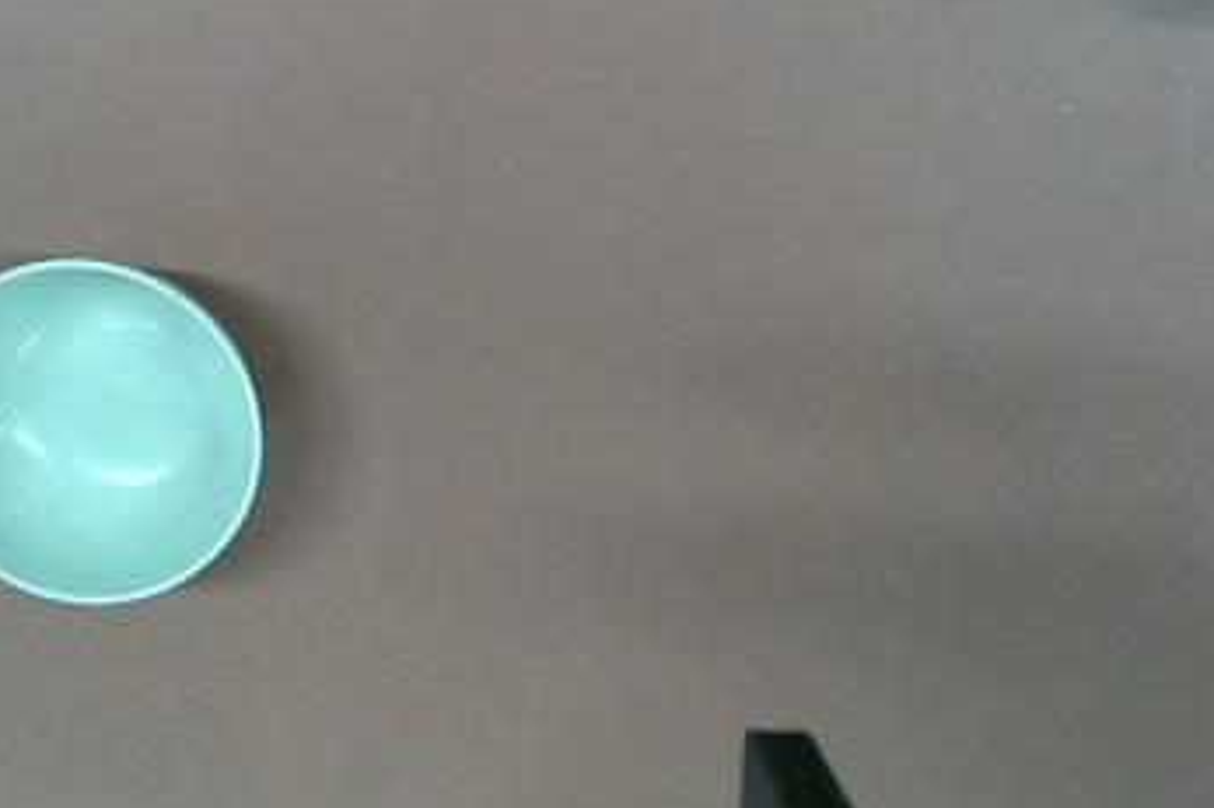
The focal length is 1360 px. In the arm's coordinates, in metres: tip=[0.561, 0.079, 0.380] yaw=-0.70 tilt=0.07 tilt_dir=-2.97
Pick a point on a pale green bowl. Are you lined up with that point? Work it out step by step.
Pale green bowl: at (85, 435)
Where the gripper would land: (455, 253)
Error right in the image ≈ -0.153 m
Error up in the image ≈ -0.076 m
Image right, in the arm's axes = (cos(yaw), sin(yaw)) = (cos(-0.70), sin(-0.70)) = (0.765, -0.644)
Image up, in the arm's axes = (-sin(yaw), cos(yaw)) = (0.644, 0.765)
Move = error right × image right + error up × image up = -0.153 × (0.765, -0.644) + (-0.076) × (0.644, 0.765) = (-0.166, 0.040) m
Goal = tip + move = (0.561, 0.079) + (-0.166, 0.040) = (0.395, 0.119) m
Distance to move = √((-0.166)² + 0.040²) = 0.171 m
Lined up (within 0.02 m)? 0.171 ≥ 0.02, so no
